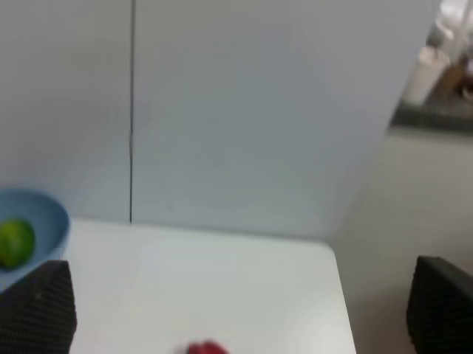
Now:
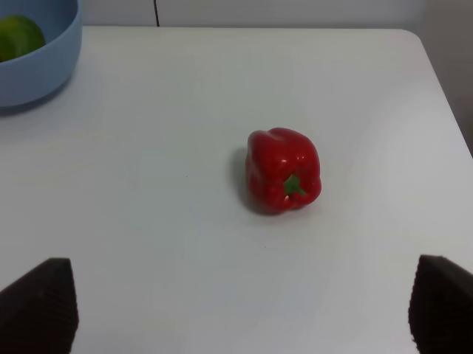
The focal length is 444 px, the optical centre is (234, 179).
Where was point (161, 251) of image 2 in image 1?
out of view
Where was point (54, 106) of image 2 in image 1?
hidden
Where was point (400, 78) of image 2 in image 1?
[326, 305]
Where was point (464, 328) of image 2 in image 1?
on the gripper
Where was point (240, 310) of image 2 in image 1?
out of view
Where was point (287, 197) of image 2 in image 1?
out of view
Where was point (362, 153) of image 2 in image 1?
out of view
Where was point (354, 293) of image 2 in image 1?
out of view
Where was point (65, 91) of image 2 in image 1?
hidden
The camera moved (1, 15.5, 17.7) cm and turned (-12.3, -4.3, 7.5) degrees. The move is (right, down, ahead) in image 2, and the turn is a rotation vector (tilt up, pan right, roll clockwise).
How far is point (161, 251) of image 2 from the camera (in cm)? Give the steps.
Match in image 1: out of view, so can't triangulate
Depth by eye: about 42.7 cm
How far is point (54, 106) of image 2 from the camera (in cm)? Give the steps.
Match in image 1: hidden, so can't triangulate
Depth by eye: about 56.1 cm
